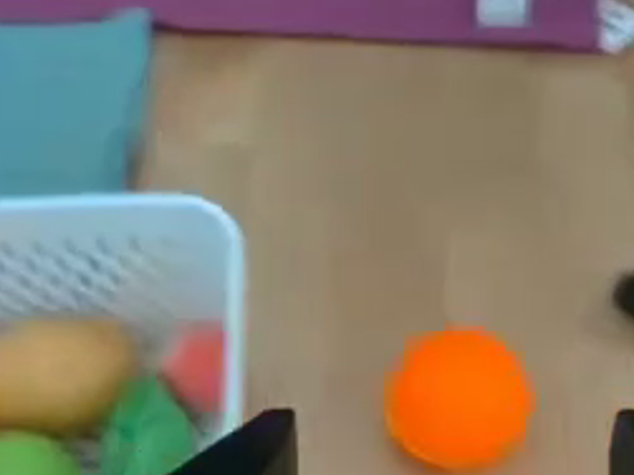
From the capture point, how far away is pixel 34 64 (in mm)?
452

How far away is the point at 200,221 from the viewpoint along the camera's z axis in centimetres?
27.5

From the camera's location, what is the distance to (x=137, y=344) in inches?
12.70

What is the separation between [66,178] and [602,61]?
0.280 m

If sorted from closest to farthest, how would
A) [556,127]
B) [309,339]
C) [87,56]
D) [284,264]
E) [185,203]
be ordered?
[185,203] < [309,339] < [284,264] < [556,127] < [87,56]

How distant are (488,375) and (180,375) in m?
0.113

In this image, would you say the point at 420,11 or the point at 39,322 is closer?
the point at 39,322

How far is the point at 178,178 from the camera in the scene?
399mm

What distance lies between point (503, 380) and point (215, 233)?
0.111m

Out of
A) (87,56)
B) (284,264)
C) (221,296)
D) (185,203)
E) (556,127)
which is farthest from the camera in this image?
(87,56)

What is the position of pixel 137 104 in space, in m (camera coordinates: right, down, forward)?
(-0.091, -0.067, 0.431)

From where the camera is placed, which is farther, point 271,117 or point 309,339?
point 271,117

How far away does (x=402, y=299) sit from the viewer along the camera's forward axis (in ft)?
1.137

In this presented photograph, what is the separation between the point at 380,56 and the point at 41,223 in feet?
0.749

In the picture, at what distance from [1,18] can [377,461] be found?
33.6cm

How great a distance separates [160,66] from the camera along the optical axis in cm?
45.1

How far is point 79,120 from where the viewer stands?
1.390 feet

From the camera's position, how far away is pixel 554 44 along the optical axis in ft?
1.442

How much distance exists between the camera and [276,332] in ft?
1.114

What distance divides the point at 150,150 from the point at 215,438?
16.6cm

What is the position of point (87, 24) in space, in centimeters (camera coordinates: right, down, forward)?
(-12.5, -11.6, 46.9)

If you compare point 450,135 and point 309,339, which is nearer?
point 309,339

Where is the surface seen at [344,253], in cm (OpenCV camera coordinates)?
(1.3, 0.8, 36.4)
